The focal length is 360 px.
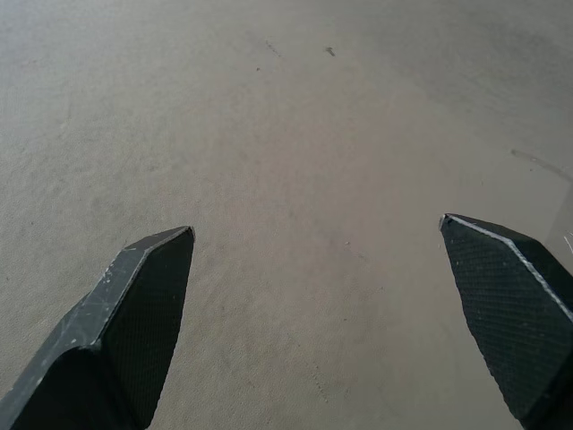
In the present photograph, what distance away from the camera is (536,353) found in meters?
0.06

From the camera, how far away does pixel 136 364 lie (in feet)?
0.21

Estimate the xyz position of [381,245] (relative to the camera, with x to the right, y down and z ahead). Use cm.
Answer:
(4.2, 1.3, 15.5)

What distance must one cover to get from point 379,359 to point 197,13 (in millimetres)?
223

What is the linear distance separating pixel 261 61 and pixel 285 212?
0.10 meters

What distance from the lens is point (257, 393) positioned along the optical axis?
11.8 centimetres

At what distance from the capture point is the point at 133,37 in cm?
20.0

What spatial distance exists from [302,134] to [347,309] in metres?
0.09

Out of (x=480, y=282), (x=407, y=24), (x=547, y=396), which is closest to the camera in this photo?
(x=547, y=396)

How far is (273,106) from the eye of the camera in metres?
0.19

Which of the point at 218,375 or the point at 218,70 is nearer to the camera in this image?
the point at 218,375

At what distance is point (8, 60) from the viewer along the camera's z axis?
0.17 m

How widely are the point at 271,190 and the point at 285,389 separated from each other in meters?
0.08

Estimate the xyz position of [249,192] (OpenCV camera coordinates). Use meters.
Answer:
(-0.017, -0.011, 0.160)

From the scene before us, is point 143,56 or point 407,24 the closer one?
point 143,56

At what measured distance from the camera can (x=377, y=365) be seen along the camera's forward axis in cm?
12.7

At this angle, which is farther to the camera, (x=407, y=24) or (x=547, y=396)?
(x=407, y=24)

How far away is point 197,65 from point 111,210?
0.336 feet

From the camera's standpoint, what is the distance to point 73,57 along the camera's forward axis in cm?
18.4

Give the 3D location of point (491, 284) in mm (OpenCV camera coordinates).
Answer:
(46, 15, 78)

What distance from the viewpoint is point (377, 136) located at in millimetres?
193

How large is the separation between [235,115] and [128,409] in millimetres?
149

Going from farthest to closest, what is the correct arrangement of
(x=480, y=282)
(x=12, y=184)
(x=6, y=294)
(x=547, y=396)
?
(x=12, y=184), (x=6, y=294), (x=480, y=282), (x=547, y=396)
